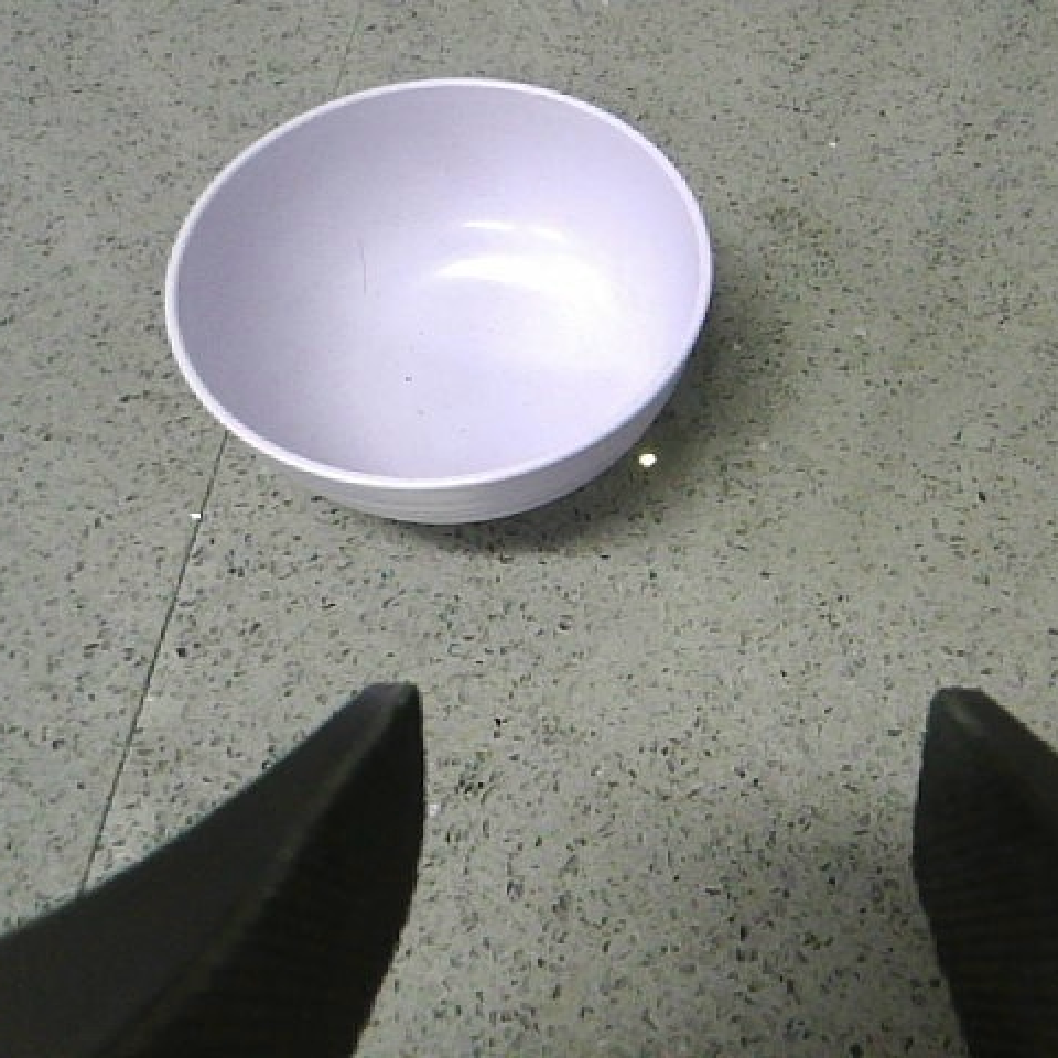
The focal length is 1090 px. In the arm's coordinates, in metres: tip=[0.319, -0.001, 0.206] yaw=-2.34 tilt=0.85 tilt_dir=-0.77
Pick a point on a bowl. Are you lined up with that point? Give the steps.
Bowl: at (439, 292)
Where the gripper would land if it went straight down: (662, 924)
Error right in the image: about -0.068 m
Error up in the image: about 0.174 m
Image right, in the arm's axes = (cos(yaw), sin(yaw)) = (cos(-2.34), sin(-2.34)) = (-0.696, -0.718)
Image up, in the arm's axes = (-sin(yaw), cos(yaw)) = (0.718, -0.696)
Move = error right * image right + error up * image up = -0.068 * (-0.696, -0.718) + 0.174 * (0.718, -0.696) = (0.172, -0.072) m
Target = tip + move = (0.319, -0.001) + (0.172, -0.072) = (0.491, -0.073) m
Length of the move = sqrt(0.172^2 + (-0.072)^2) = 0.186 m
Lined up (within 0.02 m)? 0.186 >= 0.02, so no
